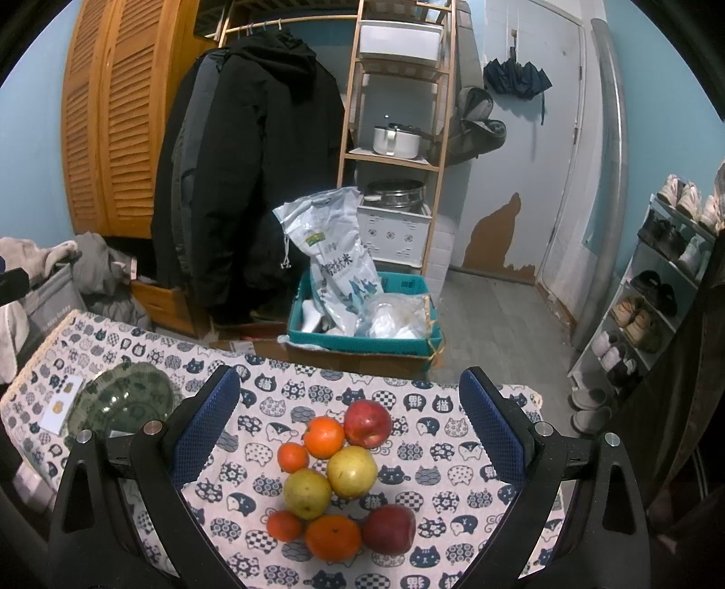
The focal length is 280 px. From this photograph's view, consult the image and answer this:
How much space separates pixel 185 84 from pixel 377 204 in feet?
2.34

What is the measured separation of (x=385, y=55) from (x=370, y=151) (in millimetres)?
321

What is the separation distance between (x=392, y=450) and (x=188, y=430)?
390mm

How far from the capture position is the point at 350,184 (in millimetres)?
906

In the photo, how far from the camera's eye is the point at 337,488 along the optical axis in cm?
28.8

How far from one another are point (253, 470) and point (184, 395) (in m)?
0.19

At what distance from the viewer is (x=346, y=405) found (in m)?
0.44

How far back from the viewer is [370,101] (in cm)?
86.9

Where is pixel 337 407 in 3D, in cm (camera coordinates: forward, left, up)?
(43.5, 2.1, -18.9)

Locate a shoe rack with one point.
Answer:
(657,290)

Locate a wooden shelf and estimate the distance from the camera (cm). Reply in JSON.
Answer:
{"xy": [393, 159], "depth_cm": 73.2}

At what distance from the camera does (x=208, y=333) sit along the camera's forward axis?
1033 mm

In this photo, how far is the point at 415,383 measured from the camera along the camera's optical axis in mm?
467

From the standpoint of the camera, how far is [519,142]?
1214 mm

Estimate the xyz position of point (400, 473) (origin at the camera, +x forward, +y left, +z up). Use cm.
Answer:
(34.9, -7.4, -26.8)

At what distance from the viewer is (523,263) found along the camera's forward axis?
161.0 cm

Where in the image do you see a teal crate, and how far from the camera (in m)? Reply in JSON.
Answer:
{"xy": [363, 335], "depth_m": 0.644}

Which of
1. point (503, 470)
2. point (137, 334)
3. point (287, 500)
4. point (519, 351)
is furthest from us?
point (519, 351)

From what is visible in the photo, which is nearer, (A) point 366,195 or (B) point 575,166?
(A) point 366,195

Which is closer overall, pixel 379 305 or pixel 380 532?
pixel 380 532
